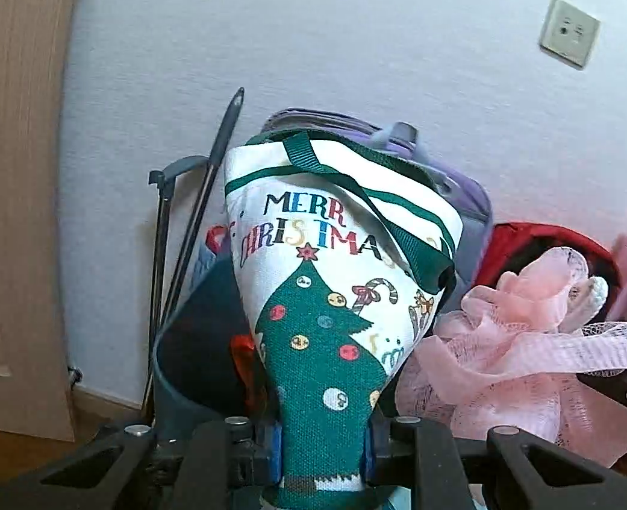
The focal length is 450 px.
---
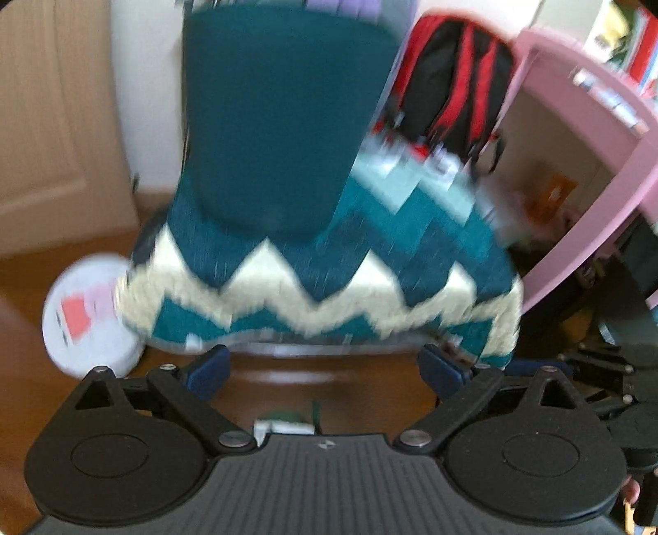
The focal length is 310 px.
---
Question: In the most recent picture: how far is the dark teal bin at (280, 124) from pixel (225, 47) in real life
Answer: 9.7 cm

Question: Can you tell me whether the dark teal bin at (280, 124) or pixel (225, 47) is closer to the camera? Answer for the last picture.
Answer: pixel (225, 47)

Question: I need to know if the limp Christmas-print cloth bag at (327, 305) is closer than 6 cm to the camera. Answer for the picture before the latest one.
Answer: no

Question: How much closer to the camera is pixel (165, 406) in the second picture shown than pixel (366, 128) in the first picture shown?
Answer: 53.0 cm

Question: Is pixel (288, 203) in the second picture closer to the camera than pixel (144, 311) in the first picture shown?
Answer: yes

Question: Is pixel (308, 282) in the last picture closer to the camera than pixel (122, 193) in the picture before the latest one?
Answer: yes

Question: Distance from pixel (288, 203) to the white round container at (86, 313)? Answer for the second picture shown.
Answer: 48.3 cm

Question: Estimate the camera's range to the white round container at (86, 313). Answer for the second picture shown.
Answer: 48.4 cm

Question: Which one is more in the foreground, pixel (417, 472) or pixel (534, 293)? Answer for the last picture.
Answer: pixel (417, 472)

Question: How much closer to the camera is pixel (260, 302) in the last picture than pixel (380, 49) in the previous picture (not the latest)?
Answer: 15.4 cm

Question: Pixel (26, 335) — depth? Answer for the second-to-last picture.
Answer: 69.6 cm

